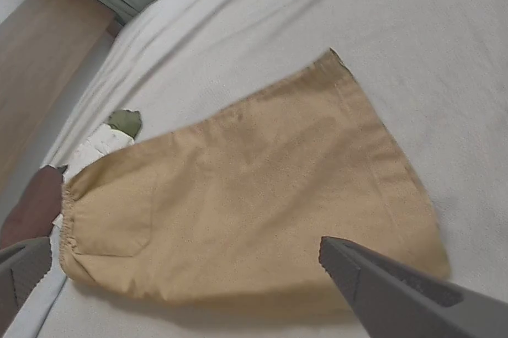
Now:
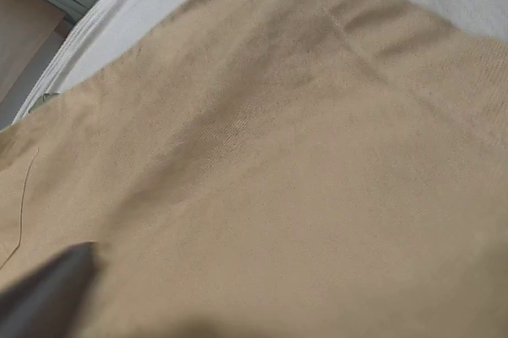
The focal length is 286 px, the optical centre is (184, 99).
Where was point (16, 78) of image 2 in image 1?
[71, 74]
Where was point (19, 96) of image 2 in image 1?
[72, 91]
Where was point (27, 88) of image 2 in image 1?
[80, 84]
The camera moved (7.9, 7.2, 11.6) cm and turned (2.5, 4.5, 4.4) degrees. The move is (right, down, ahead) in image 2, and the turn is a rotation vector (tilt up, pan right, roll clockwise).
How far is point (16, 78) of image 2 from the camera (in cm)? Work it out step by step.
Match in image 1: (71, 74)
Lens distortion: too large to triangulate
Depth ≈ 105.9 cm
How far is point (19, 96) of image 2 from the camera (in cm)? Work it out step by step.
Match in image 1: (72, 91)
Lens distortion: too large to triangulate
Depth ≈ 106.8 cm
